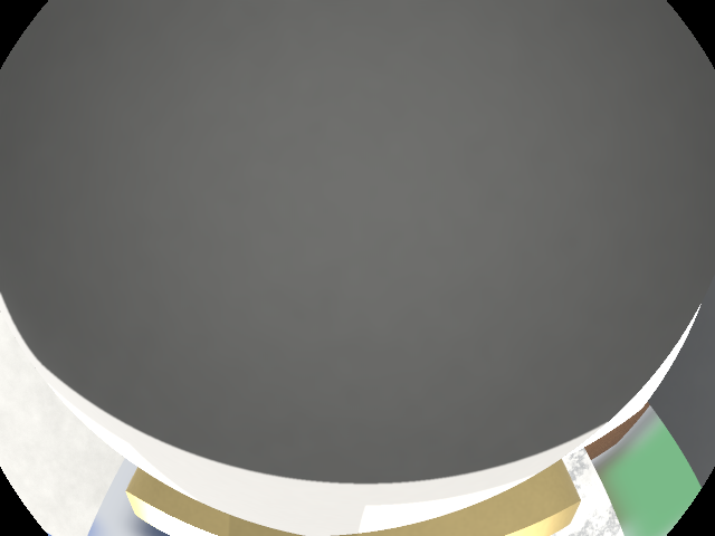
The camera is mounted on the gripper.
What distance separates the block near <353, 236> from the camera in cm? Just the number. Answer: 0.3
Where along the depth axis is the spot at <430, 226>, counting from the camera in cm? Just the number. Answer: 0.3
What is the direct line distance between the block near <353, 236> and the spot at <210, 513> in cm? Just the number. Answer: 3.6
Work out how far the spot at <94, 303> is from the spot at <131, 372>. In cm, please. Just the number. Answer: 0.2
Quick one: depth of the spot at <210, 513> in cm? Just the number. Answer: 1.6
Estimate the true distance between the spot at <244, 343> and the spot at <508, 287>. In cm, please. Just the number. Answer: 0.4
the depth at the spot at <244, 343> in cm? Just the number. Answer: 0.4
How far is the spot at <236, 443> from where the picture was taken in cm? Just the number. Answer: 0.6
